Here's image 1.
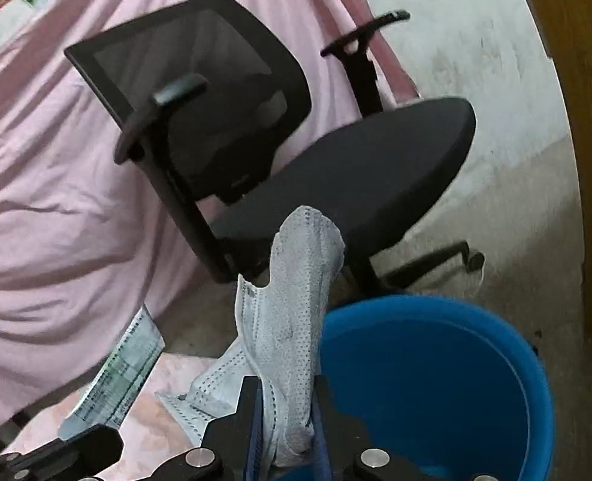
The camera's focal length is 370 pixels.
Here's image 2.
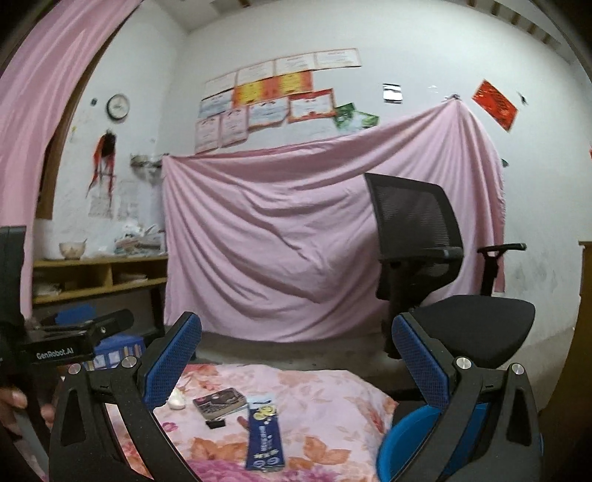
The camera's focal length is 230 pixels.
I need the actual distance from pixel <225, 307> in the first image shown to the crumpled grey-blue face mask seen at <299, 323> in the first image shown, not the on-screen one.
Looks like 44.5 in.

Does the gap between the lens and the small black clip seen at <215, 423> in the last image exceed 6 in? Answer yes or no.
Yes.

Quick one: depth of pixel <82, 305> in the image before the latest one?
The depth is 38.8 in.

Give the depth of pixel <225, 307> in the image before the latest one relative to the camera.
The depth is 47.4 in.

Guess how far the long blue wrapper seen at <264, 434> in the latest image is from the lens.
8.3 in or so.

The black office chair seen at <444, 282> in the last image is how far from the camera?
Its depth is about 31.0 in.

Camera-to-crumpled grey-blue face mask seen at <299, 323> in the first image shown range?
Its depth is about 4.5 in.

